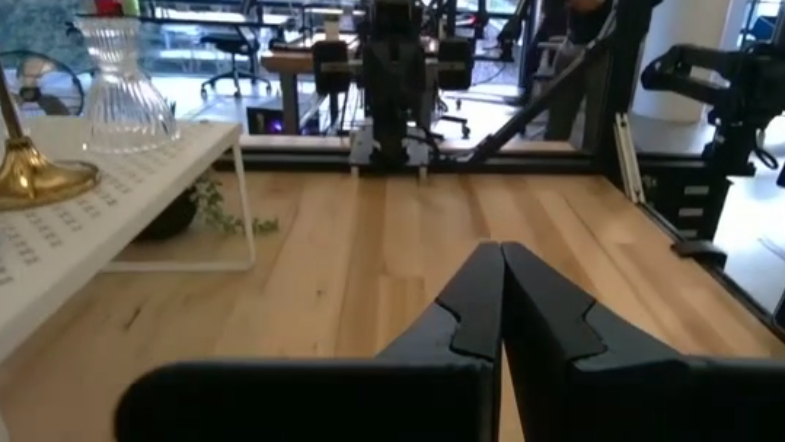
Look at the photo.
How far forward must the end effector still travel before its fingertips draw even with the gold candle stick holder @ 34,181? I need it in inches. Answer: 6.2 in or so.
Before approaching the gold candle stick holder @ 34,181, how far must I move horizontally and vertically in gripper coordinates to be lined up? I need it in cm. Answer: Move the gripper 25.7 cm to the left and 3.6 cm down.
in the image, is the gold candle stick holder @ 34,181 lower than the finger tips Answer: No.
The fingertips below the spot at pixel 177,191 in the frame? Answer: Yes.
